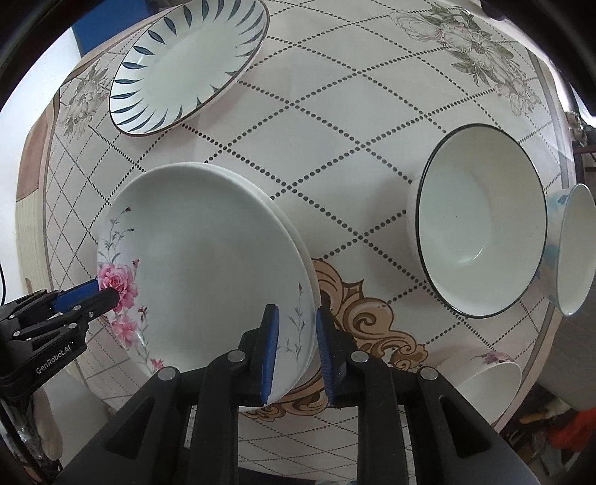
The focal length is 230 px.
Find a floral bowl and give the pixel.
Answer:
(488, 384)

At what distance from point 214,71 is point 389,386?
0.806 feet

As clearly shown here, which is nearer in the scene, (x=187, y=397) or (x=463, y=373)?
(x=187, y=397)

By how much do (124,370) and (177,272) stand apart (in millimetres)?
228

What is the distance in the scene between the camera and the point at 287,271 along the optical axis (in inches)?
5.48

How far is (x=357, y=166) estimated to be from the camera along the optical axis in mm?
151

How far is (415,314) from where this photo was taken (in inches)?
6.44

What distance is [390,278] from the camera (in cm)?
16.2

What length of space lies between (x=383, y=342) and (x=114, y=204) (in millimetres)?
248

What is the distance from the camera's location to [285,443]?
213mm

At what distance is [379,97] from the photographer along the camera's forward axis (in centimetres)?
13.7

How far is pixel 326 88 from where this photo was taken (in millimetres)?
142

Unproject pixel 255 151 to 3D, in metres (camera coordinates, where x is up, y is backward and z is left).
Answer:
(0.076, -0.159, 0.030)

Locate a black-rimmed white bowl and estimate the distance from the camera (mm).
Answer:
(480, 220), 141 mm

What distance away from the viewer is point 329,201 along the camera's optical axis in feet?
0.519

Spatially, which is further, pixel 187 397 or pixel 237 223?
pixel 237 223

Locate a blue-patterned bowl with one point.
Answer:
[575, 250]

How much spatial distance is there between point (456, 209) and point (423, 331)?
0.104 meters

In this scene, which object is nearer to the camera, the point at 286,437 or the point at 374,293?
the point at 374,293

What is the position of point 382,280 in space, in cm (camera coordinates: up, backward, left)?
(-2.1, -16.3, -6.5)
